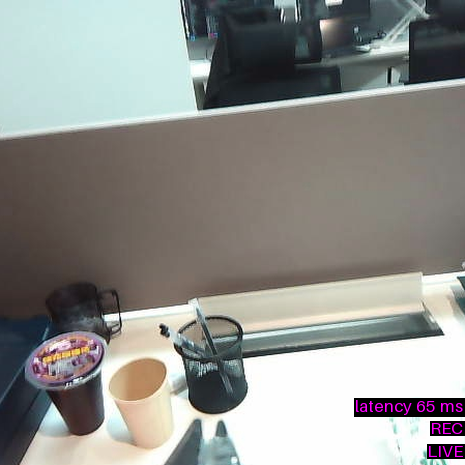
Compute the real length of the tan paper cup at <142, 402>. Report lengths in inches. 4.3 inches
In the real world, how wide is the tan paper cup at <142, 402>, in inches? 2.4 inches
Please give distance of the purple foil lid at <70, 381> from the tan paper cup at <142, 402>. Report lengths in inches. 3.5 inches
